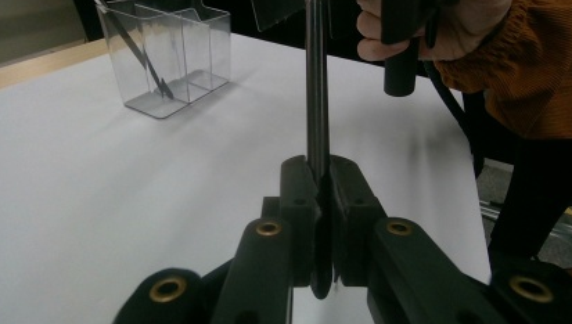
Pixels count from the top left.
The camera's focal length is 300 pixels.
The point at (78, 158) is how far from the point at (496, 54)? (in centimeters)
37.4 cm
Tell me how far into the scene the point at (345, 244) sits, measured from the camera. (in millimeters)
79 mm
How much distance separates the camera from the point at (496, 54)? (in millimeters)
262 mm
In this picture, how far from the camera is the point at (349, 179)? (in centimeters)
9.2 cm
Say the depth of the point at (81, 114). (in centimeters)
30.7 cm
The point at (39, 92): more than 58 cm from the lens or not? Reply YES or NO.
NO
